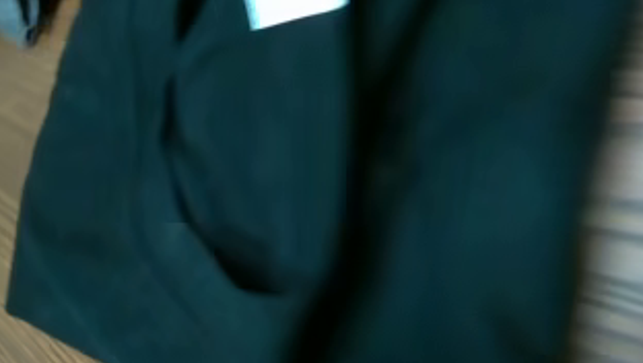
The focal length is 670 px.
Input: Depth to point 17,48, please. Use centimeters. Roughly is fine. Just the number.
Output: 36
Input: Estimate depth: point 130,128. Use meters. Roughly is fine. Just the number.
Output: 0.24
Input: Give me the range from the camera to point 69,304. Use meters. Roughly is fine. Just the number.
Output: 0.24
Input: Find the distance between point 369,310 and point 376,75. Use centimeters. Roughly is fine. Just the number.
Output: 7
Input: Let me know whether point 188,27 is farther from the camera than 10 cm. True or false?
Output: True
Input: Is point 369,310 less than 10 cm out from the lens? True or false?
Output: False
